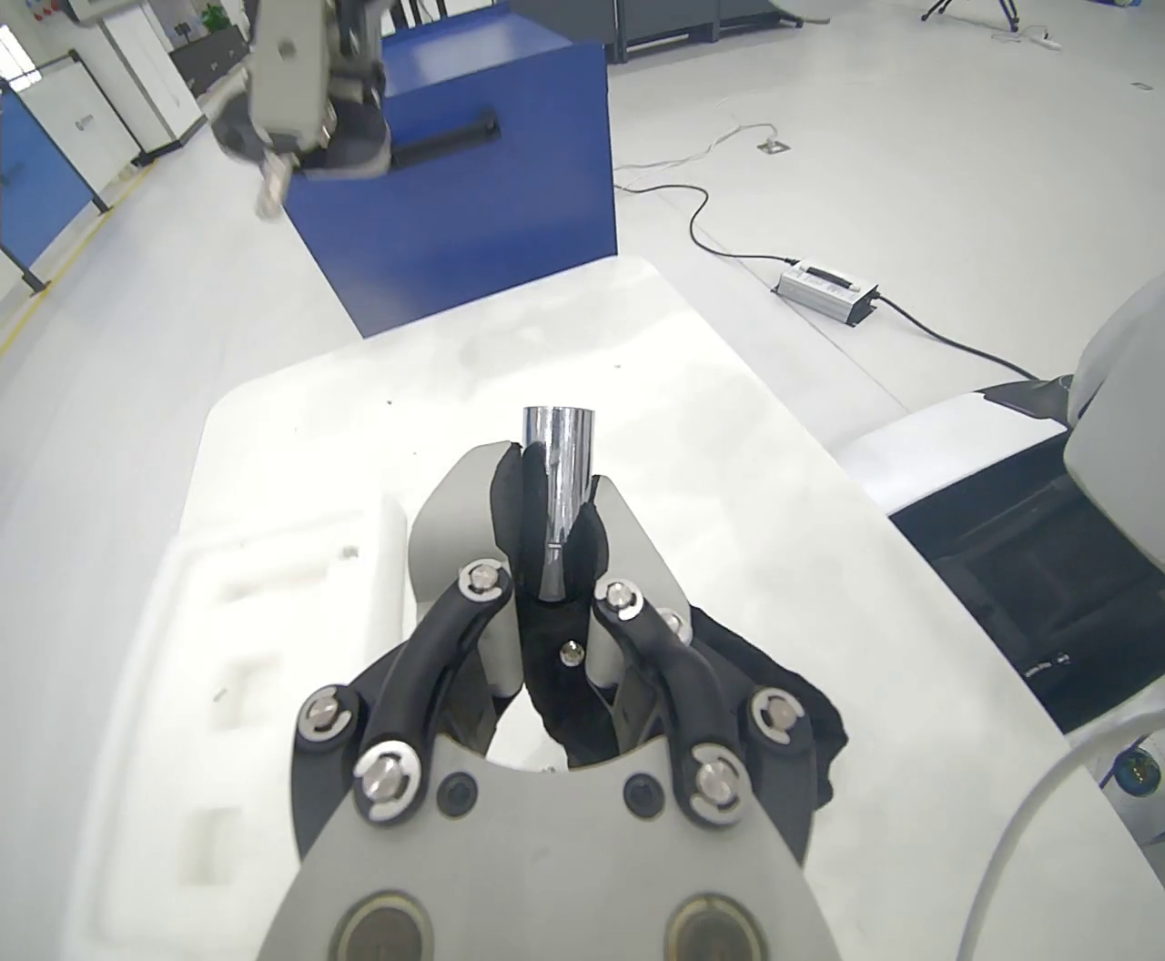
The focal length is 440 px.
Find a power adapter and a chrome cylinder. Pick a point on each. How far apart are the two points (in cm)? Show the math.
Power adapter: at (843, 298), depth: about 124.9 cm
Chrome cylinder: at (556, 435), depth: about 11.0 cm
Gap across the image: about 100.7 cm
Depth gap = 124.9 - 11.0 = 113.9 cm
Total distance = sqrt(gap across the image^2 + depth gap^2) = sqrt(100.7^2 + 113.9^2) = 152.0 cm
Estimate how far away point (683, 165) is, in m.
2.07
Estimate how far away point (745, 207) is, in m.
1.76
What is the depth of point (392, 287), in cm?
59.5
